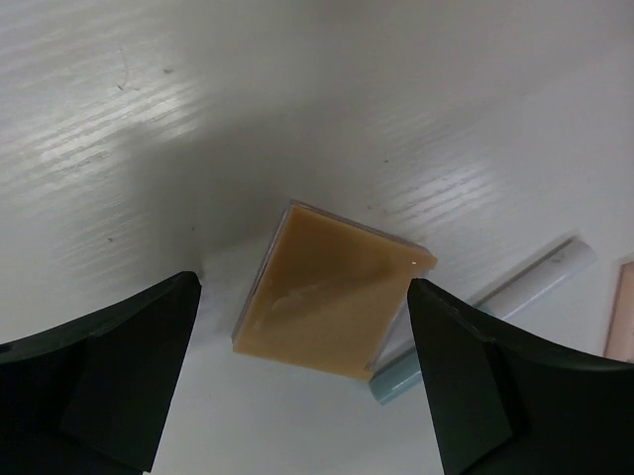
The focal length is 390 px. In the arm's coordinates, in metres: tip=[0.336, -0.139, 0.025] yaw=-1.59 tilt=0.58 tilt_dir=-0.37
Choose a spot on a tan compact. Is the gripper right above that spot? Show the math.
Tan compact: at (332, 291)
Spot straight below the gripper: (298, 278)
Offset right in the image: about 0.014 m
Offset up in the image: about -0.007 m
Image right, in the arm's axes = (cos(yaw), sin(yaw)) = (cos(-1.59), sin(-1.59)) = (-0.019, -1.000)
Image up, in the arm's axes = (-sin(yaw), cos(yaw)) = (1.000, -0.019)
Move = offset right * image right + offset up * image up = 0.014 * (-0.019, -1.000) + (-0.007) * (1.000, -0.019) = (-0.007, -0.014) m
New position = tip + move = (0.336, -0.139) + (-0.007, -0.014) = (0.329, -0.153) m
Length of the move = sqrt((-0.007)^2 + (-0.014)^2) = 0.016 m
Lined up (within 0.02 m)? 0.016 < 0.02, so yes
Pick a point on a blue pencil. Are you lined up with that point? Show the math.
Blue pencil: at (495, 307)
Spot straight below the gripper: (298, 278)
Offset right in the image: about 0.097 m
Offset up in the image: about -0.027 m
Image right, in the arm's axes = (cos(yaw), sin(yaw)) = (cos(-1.59), sin(-1.59)) = (-0.019, -1.000)
Image up, in the arm's axes = (-sin(yaw), cos(yaw)) = (1.000, -0.019)
Move = offset right * image right + offset up * image up = 0.097 * (-0.019, -1.000) + (-0.027) * (1.000, -0.019) = (-0.029, -0.096) m
New position = tip + move = (0.336, -0.139) + (-0.029, -0.096) = (0.307, -0.235) m
Length of the move = sqrt((-0.029)^2 + (-0.096)^2) = 0.100 m
Lined up (within 0.02 m)? 0.100 >= 0.02, so no
